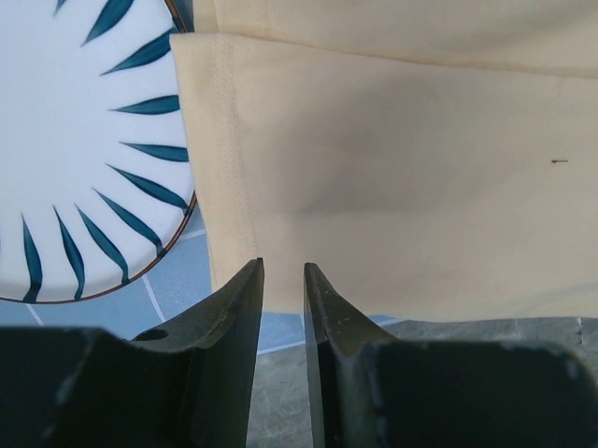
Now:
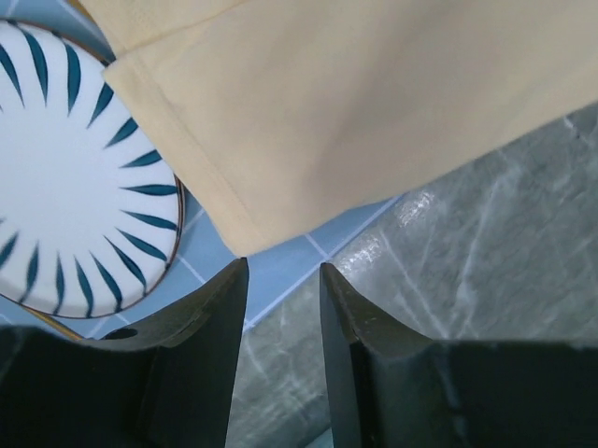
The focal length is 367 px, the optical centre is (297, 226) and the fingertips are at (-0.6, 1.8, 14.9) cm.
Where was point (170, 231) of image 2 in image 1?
[149, 242]
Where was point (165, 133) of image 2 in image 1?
[212, 147]
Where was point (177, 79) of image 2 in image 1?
[260, 94]
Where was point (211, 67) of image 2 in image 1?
[305, 102]
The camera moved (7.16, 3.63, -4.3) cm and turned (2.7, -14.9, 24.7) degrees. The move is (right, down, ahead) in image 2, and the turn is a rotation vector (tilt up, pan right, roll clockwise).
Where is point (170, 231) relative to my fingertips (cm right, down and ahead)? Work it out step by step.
Same point in image 1: (149, 242)
Lens distortion: small
With the camera's turn undone = (149, 242) rotated by (-2.7, 14.9, -24.7) degrees = (270, 295)
Disparity in x = 270 − 170 = 100 px
Pixels from centre = 270 − 297 = -27 px
Depth = (focal length × move right − pixels from centre × move ahead) ÷ disparity = (367 × 7.16 − (-27) × (-4.3)) ÷ 100 = (2627.72 − 116.1) ÷ 100 = 2511.62 ÷ 100 = 25.1 cm
Right of the camera = (x − centre x) × depth ÷ focal length = (170 − 297) × 25.1 ÷ 367 = -8.7 cm
Down from the camera = (y − centre y) × depth ÷ focal length = (231 − 226) × 25.1 ÷ 367 = 0.3 cm
From the fingertips = (right, down, depth) − fingertips = (-8.7, 0.3, 25.1) − (-0.6, 1.8, 14.9) = (-8.1, -1.5, 10.2) cm
Would closing now pinch that exact spot? no
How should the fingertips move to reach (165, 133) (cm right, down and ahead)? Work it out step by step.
Same point in image 1: (212, 147)
Lens distortion: small
With the camera's turn undone = (212, 147) rotated by (-2.7, 14.9, -24.7) degrees = (286, 188)
Disparity in x = 286 − 165 = 121 px
Pixels from centre = 286 − 297 = -11 px
Depth = (focal length × move right − pixels from centre × move ahead) ÷ disparity = (367 × 7.16 − (-11) × (-4.3)) ÷ 121 = (2627.72 − 47.3) ÷ 121 = 2580.42 ÷ 121 = 21.3 cm
Right of the camera = (x − centre x) × depth ÷ focal length = (165 − 297) × 21.3 ÷ 367 = -7.7 cm
Down from the camera = (y − centre y) × depth ÷ focal length = (133 − 226) × 21.3 ÷ 367 = -5.4 cm
From the fingertips = (right, down, depth) − fingertips = (-7.7, -5.4, 21.3) − (-0.6, 1.8, 14.9) = (-7.1, -7.2, 6.4) cm
Would closing now pinch that exact spot? no
